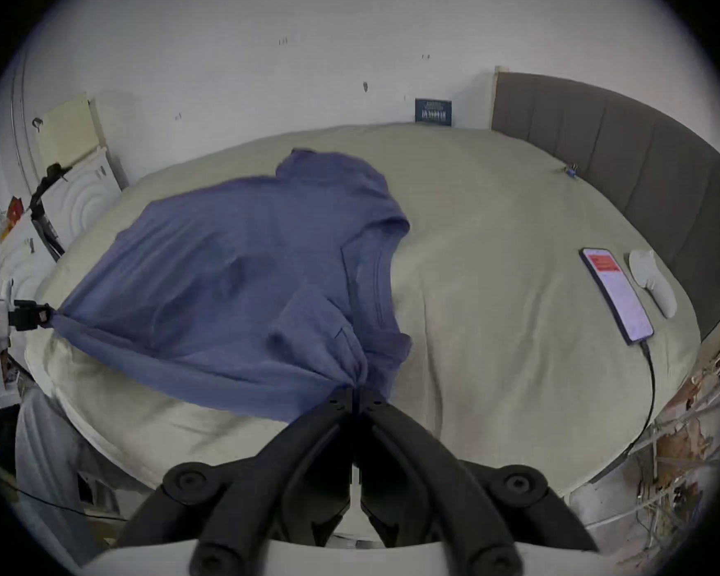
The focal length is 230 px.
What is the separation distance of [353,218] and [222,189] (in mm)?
240

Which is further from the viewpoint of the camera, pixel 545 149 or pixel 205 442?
pixel 545 149

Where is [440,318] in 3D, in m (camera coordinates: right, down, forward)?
(0.071, 0.027, 0.197)

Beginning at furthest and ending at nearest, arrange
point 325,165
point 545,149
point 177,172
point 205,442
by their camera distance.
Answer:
point 177,172 → point 545,149 → point 325,165 → point 205,442

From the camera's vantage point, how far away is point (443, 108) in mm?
820

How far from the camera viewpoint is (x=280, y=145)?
68.3 cm

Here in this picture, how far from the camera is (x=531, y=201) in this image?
311 mm

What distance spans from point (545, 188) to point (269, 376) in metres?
0.54

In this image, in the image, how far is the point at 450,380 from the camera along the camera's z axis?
0.16 meters

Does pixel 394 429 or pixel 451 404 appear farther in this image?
pixel 451 404

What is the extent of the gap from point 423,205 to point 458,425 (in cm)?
28.1

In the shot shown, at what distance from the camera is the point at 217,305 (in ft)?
0.60

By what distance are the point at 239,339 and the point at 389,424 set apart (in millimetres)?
134

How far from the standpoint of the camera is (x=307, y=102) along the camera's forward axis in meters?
0.81

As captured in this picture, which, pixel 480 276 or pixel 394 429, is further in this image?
pixel 480 276

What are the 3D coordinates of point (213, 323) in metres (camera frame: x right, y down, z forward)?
(-0.122, 0.030, 0.169)

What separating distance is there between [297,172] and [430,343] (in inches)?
12.89

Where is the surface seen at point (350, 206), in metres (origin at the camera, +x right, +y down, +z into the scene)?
(-0.012, -0.098, 0.268)

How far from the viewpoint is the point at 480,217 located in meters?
0.29

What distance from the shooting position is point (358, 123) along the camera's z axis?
0.89m

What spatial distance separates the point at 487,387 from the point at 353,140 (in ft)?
2.34

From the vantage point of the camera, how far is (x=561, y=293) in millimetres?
199

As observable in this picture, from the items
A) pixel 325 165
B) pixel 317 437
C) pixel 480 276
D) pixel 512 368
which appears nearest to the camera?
pixel 317 437
